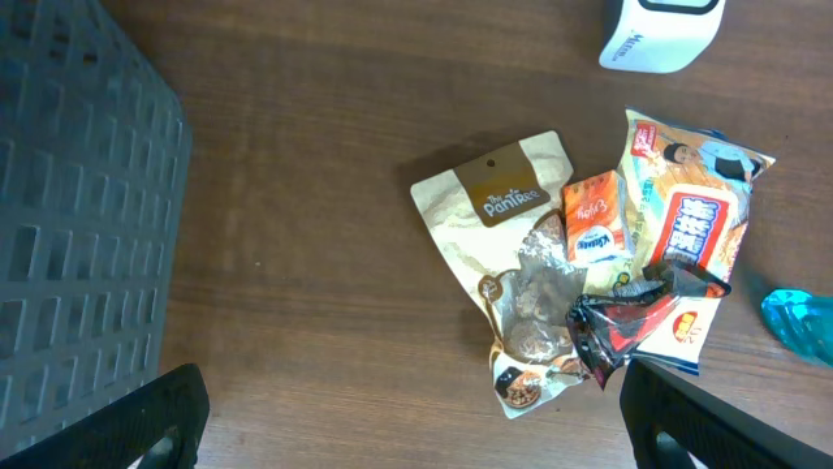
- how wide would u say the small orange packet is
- ~0.047 m
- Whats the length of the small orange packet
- ~0.074 m
